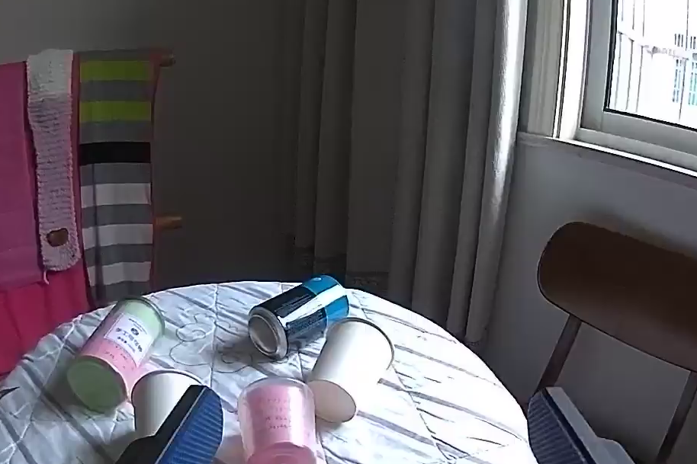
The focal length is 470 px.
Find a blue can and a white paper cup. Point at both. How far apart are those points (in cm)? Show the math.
Blue can: at (298, 315), depth ~ 50.3 cm
White paper cup: at (358, 349), depth ~ 42.9 cm
Difference in the image plane ~ 7.1 cm
Depth difference = 50.3 - 42.9 = 7.4 cm
Total distance = sqrt(difference in the image plane**2 + depth difference**2) = sqrt(7.1**2 + 7.4**2) = 10.3 cm
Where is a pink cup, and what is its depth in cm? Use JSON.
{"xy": [273, 408], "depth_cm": 34.2}
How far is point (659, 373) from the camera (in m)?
0.751
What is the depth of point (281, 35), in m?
1.506
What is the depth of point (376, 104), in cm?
116.2
